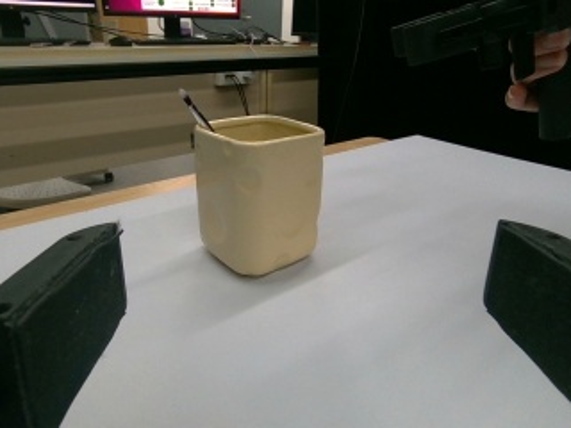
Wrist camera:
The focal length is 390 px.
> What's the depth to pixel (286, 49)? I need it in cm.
150.1 cm
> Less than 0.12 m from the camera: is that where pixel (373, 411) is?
no
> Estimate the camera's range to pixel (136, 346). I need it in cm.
23.5 cm
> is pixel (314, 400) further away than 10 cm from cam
yes
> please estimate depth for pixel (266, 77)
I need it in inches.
65.6 in
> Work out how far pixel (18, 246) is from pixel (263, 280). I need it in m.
0.226 m
